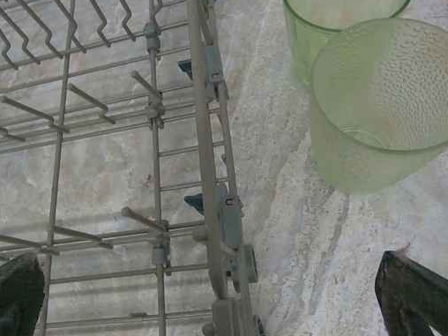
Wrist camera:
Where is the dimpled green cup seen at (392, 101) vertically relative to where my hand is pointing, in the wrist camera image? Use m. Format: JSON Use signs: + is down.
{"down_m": -0.003}
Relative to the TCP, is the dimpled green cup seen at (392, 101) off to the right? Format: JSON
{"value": true}
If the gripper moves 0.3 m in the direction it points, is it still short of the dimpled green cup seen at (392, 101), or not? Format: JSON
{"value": false}
